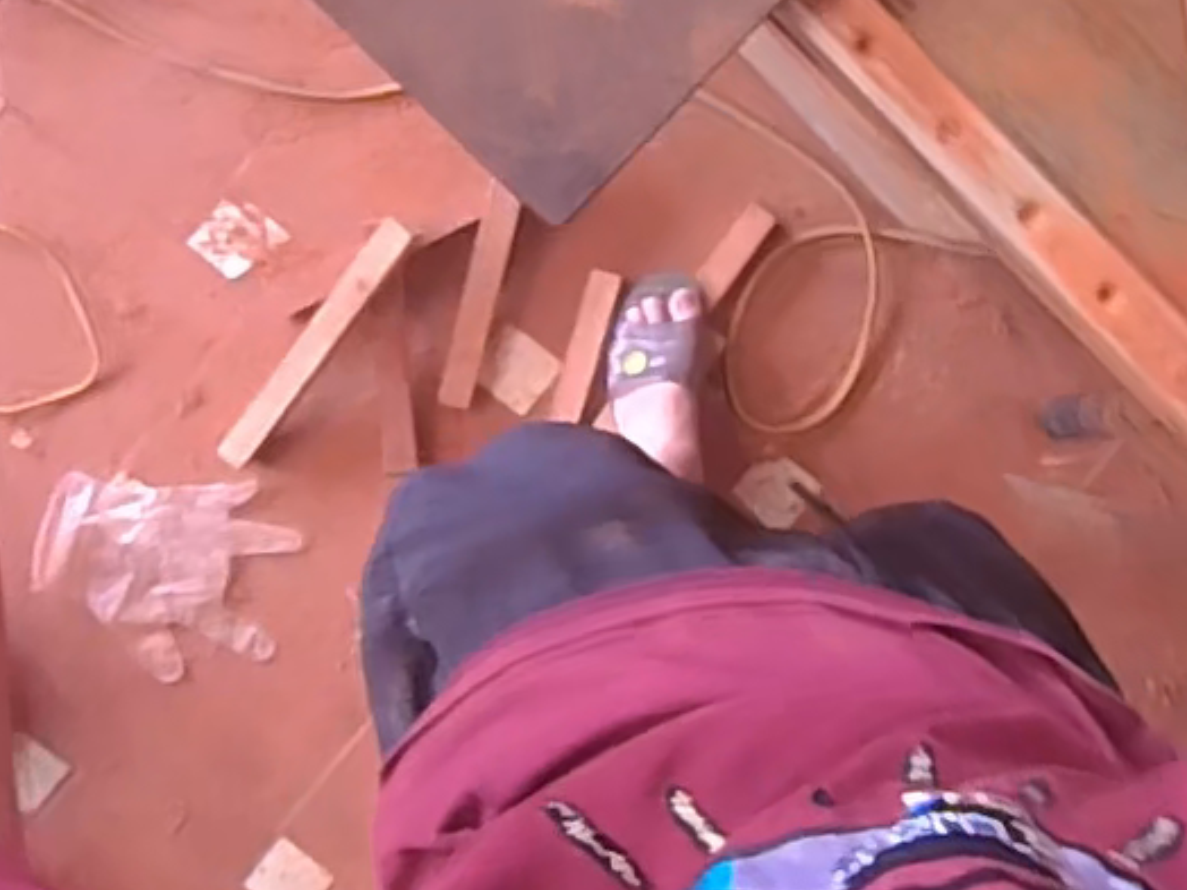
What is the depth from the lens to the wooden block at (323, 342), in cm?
129.6
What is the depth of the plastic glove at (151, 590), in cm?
137.1
